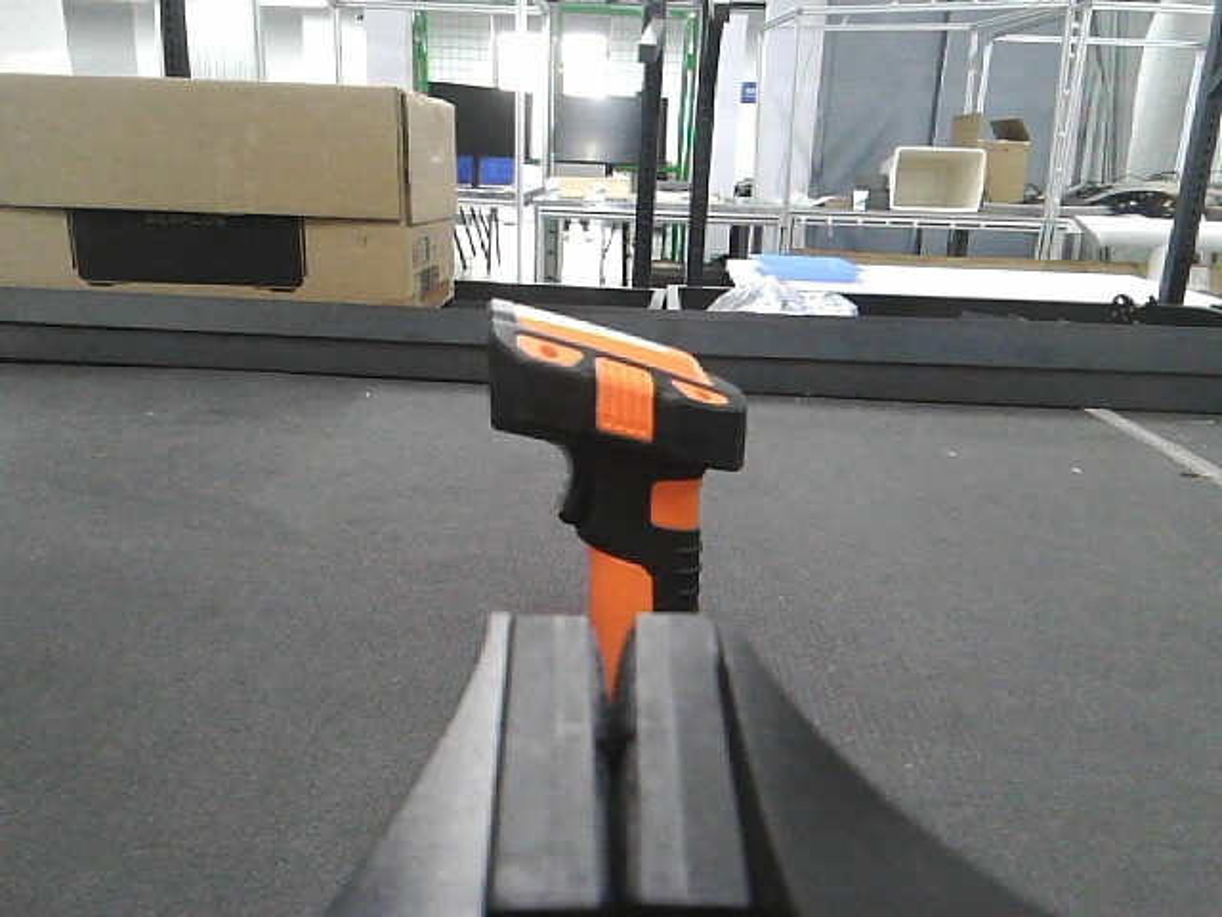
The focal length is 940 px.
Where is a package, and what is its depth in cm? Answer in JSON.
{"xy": [146, 186], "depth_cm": 98.0}
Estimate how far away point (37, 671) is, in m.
0.443
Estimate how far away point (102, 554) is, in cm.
56.7
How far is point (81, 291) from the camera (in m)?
0.987
